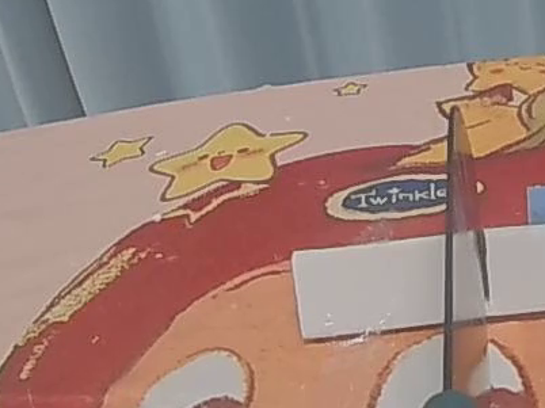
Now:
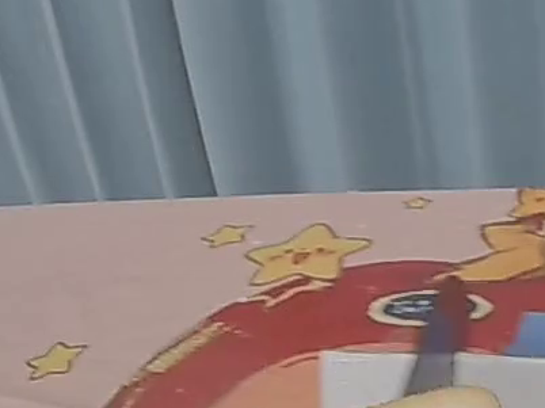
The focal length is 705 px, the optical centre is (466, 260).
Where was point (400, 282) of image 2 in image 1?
[357, 172]
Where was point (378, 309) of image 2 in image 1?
[338, 205]
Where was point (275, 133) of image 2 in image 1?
[151, 58]
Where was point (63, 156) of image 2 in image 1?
out of view
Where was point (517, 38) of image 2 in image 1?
out of view
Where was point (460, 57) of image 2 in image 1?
out of view
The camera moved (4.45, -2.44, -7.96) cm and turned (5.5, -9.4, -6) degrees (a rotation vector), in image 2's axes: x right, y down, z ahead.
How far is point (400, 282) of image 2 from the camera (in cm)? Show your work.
In image 1: (357, 172)
Lens distortion: small
Without the rotation = (357, 172) rotated by (-5.5, 9.4, 6) degrees = (480, 236)
Disparity in x = 480 − 400 = 80 px
Pixels from centre = 480 − 466 = 14 px
Depth = (focal length × move right − pixels from centre × move ahead) ÷ disparity = (705 × 4.45 − 14 × (-7.96)) ÷ 80 = (3137.25 − (-111.44)) ÷ 80 = 3248.69 ÷ 80 = 40.6 cm
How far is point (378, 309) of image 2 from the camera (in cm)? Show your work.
In image 1: (338, 205)
Lens distortion: small
Without the rotation = (338, 205) rotated by (-5.5, 9.4, 6) degrees = (458, 266)
Disparity in x = 458 − 378 = 80 px
Pixels from centre = 458 − 466 = -8 px
Depth = (focal length × move right − pixels from centre × move ahead) ÷ disparity = (705 × 4.45 − (-8) × (-7.96)) ÷ 80 = (3137.25 − 63.68) ÷ 80 = 3073.57 ÷ 80 = 38.4 cm
